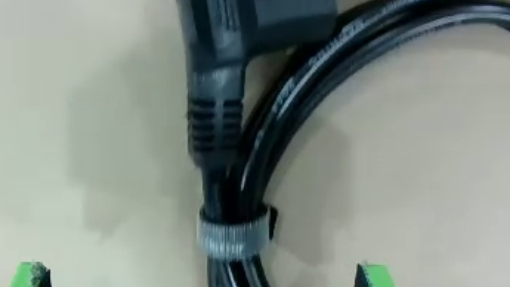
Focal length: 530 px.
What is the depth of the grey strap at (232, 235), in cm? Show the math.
True size ≈ 2.1 cm
Edges: (197, 238), (271, 233)
Size in the image = √((271 − 197)² + (238 − 233)²) = 74 px
Distance = focal length × true size ÷ size in the image = 530 × 2.1 ÷ 74 = 15.0 cm
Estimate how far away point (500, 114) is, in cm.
14.1
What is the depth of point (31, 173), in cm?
16.7
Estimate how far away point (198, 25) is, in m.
0.12
